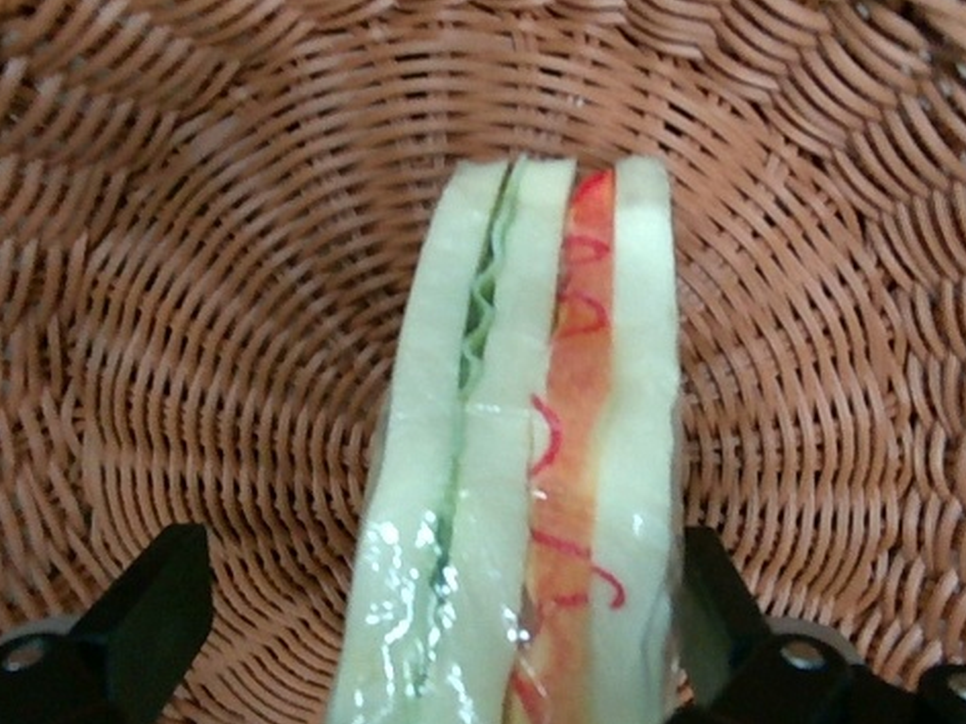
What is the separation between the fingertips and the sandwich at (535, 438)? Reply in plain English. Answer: It's 4.5 centimetres.
